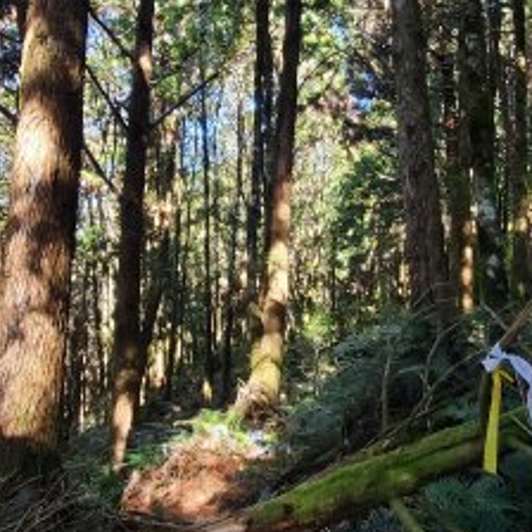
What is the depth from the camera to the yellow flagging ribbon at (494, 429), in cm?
243.8
